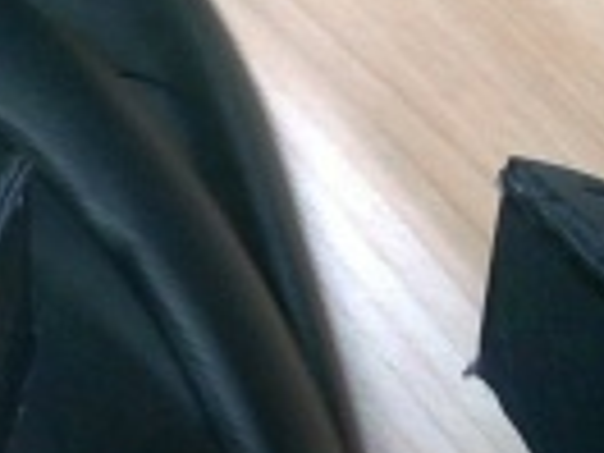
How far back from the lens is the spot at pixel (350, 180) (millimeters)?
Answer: Approximately 181 millimeters.
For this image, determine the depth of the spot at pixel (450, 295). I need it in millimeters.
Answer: Approximately 172 millimeters.
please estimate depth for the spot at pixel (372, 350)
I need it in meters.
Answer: Approximately 0.165 meters.
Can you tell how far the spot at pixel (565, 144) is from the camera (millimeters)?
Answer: Approximately 192 millimeters.
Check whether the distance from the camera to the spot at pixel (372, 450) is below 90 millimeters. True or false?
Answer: False.
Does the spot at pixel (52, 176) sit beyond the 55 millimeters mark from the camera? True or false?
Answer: True.
